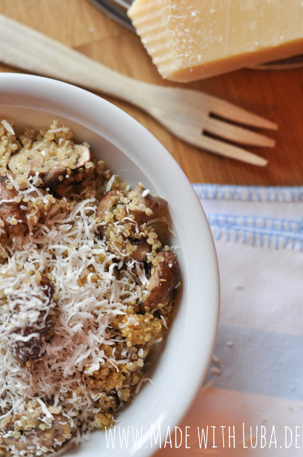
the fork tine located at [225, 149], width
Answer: 6 millimeters
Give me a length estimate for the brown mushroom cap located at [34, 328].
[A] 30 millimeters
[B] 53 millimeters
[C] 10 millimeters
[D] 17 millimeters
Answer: [A]
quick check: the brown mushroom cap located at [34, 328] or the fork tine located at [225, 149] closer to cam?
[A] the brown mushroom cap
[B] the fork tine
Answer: [A]
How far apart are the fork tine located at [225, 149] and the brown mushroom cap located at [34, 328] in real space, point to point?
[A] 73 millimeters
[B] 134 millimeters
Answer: [B]
